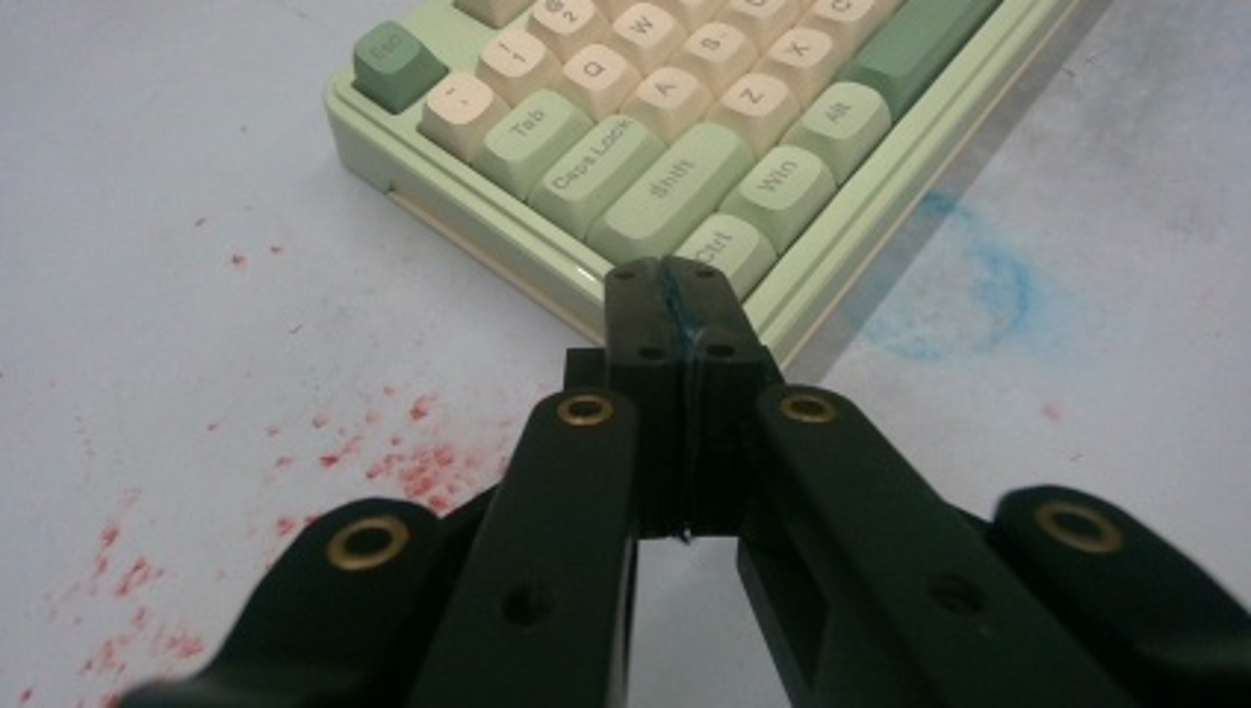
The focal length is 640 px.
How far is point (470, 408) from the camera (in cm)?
15.7
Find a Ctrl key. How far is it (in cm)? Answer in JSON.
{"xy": [724, 249], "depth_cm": 13.3}
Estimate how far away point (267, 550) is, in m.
0.147
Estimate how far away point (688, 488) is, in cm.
9.0
